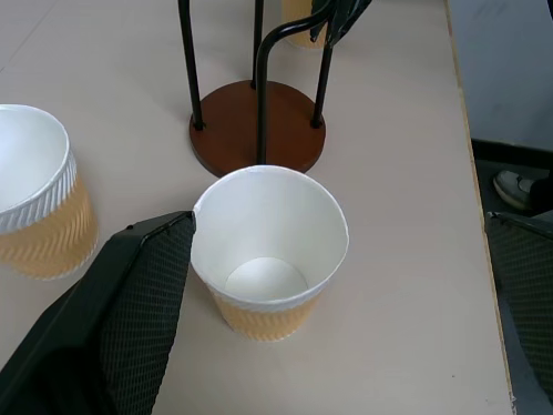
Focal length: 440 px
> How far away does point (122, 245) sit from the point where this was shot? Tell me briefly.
The camera sees point (122, 245) at a depth of 7.6 cm.
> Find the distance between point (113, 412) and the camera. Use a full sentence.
From where the picture was taken, point (113, 412) is about 6.7 cm away.
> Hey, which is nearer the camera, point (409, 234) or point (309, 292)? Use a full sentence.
When point (409, 234) and point (309, 292) are compared by distance to the camera, the closer is point (309, 292).
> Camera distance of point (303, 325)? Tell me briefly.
In camera coordinates, point (303, 325) has a depth of 27.0 cm.
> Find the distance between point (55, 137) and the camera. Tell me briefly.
Measured from the camera, point (55, 137) is 23.5 cm away.
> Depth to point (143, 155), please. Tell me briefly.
The image puts point (143, 155) at a depth of 32.7 cm.
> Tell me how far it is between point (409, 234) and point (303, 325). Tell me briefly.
distance from point (409, 234) to point (303, 325) is roughly 10.1 cm
